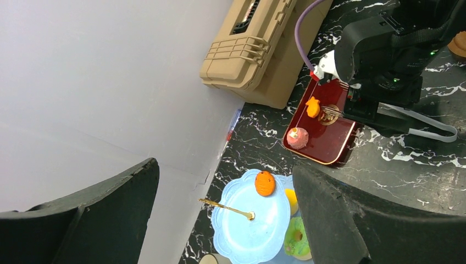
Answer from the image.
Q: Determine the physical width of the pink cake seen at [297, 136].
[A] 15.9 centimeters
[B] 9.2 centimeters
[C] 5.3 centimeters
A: C
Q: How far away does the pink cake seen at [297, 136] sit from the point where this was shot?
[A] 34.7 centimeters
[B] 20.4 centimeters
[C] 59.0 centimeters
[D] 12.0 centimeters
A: C
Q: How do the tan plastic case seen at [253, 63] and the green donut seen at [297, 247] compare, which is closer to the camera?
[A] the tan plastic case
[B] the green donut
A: B
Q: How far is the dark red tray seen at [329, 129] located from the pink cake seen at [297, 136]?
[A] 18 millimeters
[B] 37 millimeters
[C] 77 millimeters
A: C
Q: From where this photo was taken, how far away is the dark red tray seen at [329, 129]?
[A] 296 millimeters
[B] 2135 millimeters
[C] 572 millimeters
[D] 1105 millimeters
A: C
